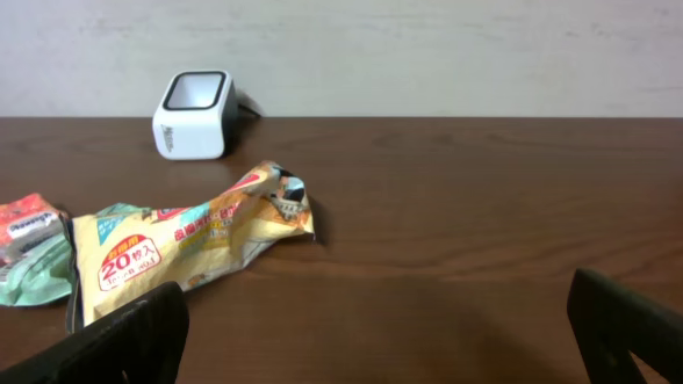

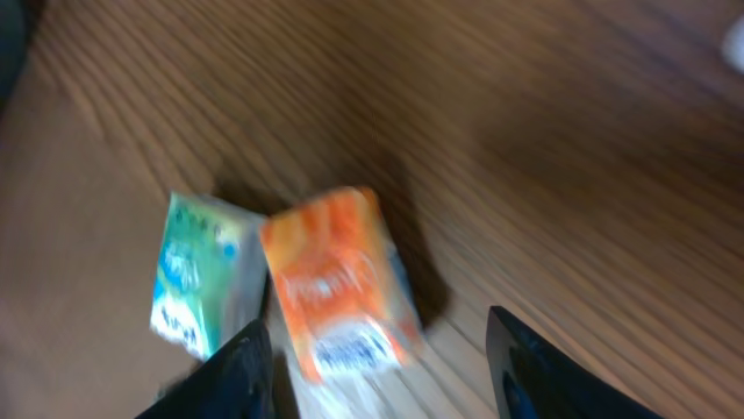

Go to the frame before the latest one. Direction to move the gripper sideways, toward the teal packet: left.
